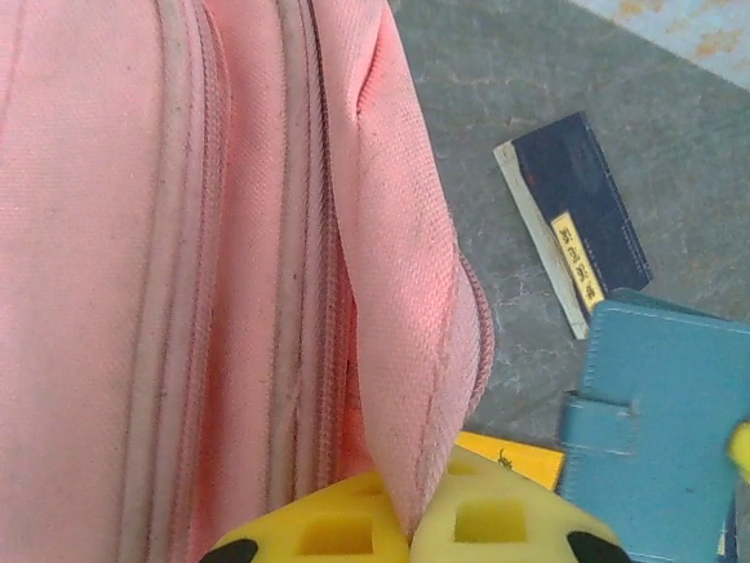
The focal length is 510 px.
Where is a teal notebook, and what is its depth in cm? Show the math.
Location: (661, 399)
Endpoints: (565, 408), (726, 449)
Apparent size = sqrt((726 - 565)^2 + (449 - 408)^2) = 166 px
True size ≈ 7.2 cm
Depth = focal length * true size / apparent size = 510 * 7.2 / 166 = 22.1 cm
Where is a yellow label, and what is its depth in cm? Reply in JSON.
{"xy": [563, 227], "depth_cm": 44.8}
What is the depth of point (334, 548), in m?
0.072
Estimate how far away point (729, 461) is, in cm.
21.2
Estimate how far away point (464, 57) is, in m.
0.431
